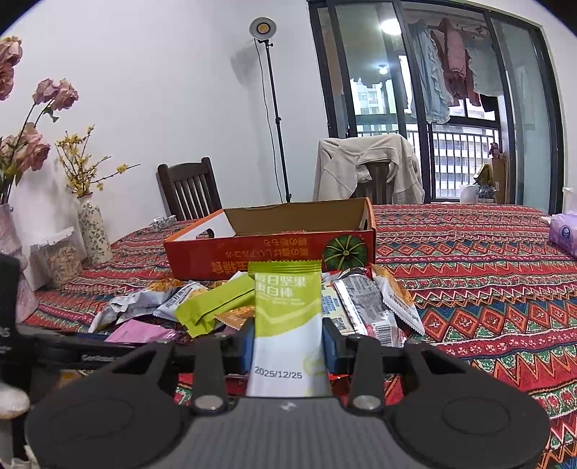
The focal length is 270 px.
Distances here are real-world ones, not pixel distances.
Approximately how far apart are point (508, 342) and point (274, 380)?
239 millimetres

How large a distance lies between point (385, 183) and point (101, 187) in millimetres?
1179

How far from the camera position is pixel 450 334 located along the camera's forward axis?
0.224 meters

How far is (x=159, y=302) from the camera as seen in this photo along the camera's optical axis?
0.303 metres

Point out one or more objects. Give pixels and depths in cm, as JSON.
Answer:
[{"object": "green snack bar", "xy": [287, 318], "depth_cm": 12.6}]

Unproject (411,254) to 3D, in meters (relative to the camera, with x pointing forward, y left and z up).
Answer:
(0.409, -0.200, 0.010)

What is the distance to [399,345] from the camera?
214 mm

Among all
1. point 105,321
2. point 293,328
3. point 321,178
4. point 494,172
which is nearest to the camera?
point 293,328

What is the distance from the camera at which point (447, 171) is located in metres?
3.250

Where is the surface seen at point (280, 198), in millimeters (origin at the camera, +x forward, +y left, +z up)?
(2048, 66, 482)

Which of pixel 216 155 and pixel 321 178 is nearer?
pixel 321 178

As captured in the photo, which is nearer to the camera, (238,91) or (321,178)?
(321,178)

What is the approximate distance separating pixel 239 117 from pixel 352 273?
1.843m

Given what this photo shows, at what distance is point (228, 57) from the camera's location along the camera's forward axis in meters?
1.498

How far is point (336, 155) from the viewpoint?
1236 mm

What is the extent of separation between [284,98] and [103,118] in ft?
4.605

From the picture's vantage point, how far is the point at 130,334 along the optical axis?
262 mm

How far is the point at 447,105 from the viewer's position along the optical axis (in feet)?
6.393
